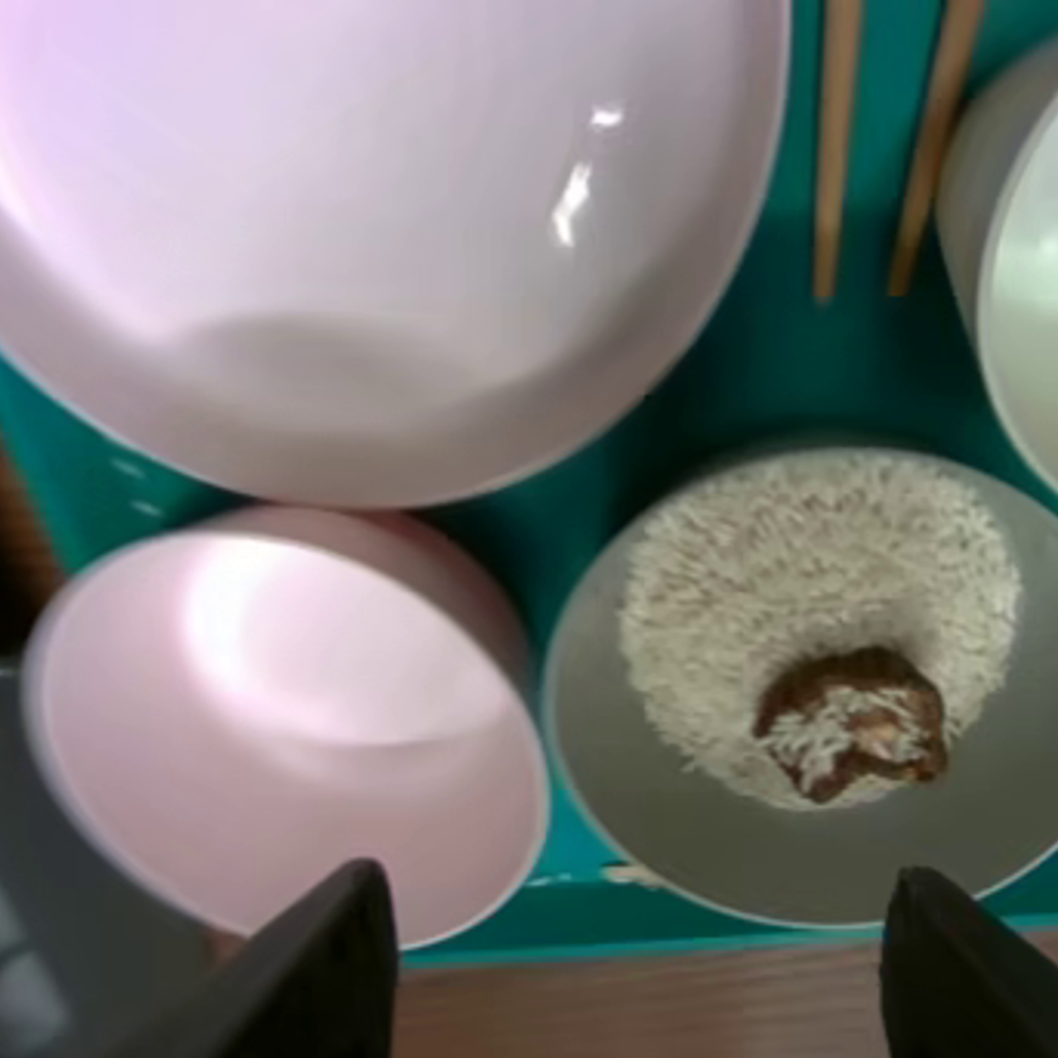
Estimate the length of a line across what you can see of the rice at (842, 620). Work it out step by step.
Physical size: about 9.4 cm
Edges: (636, 690), (1013, 564)
Size in the image = sqrt((1013 - 636)^2 + (690 - 564)^2) = 397 px
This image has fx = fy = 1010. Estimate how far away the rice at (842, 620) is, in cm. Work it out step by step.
Distance = focal length * physical size / size in the image = 1010 * 9.4 / 397 = 23.9 cm
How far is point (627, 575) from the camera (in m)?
0.226
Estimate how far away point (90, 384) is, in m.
0.223
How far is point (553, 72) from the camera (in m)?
0.198
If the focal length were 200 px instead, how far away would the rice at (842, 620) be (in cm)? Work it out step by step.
Distance = focal length * physical size / size in the image = 200 * 9.4 / 397 = 4.7 cm
